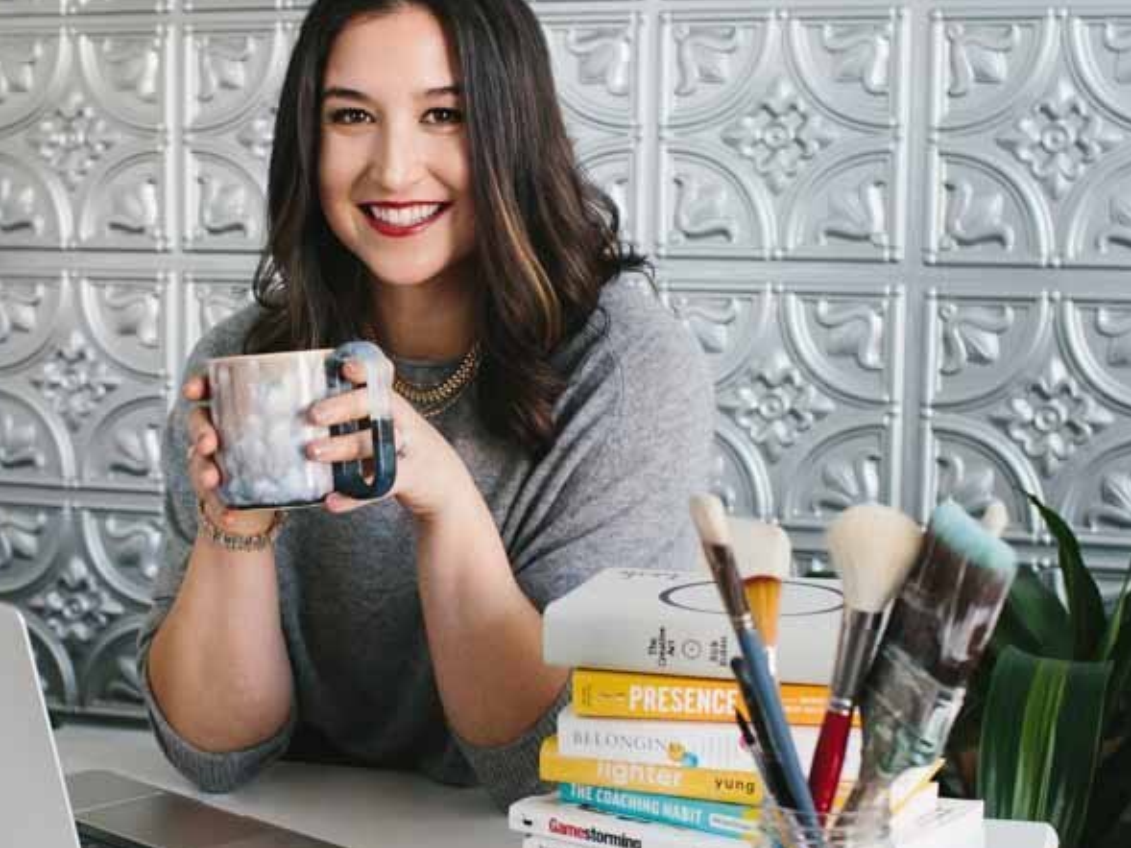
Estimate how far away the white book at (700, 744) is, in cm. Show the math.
Edges: (554, 732), (812, 751)
Real size across the view ≈ 16.9 cm
Size in pixels = √((812 - 554)² + (751 - 732)²) = 259 px
Focal length ≈ 1990 px
Distance from the camera = focal length · real size / size in pixels = 1990 · 16.9 / 259 = 129.8 cm
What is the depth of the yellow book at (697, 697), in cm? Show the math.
Edges: (570, 692), (826, 710)
Real size across the view ≈ 16.9 cm
Size in pixels = √((826 - 570)² + (710 - 692)²) = 257 px
Distance from the camera = focal length · real size / size in pixels = 1990 · 16.9 / 257 = 130.9 cm
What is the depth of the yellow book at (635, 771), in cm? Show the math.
Edges: (539, 761), (762, 796)
Real size across the view ≈ 14.8 cm
Size in pixels = √((762 - 539)² + (796 - 761)²) = 226 px
Distance from the camera = focal length · real size / size in pixels = 1990 · 14.8 / 226 = 130.3 cm
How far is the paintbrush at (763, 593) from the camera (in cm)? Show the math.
Edges: (733, 515), (775, 670)
Real size across the view ≈ 9.6 cm
Size in pixels = √((775 - 733)² + (670 - 515)²) = 161 px
Distance from the camera = focal length · real size / size in pixels = 1990 · 9.6 / 161 = 118.7 cm
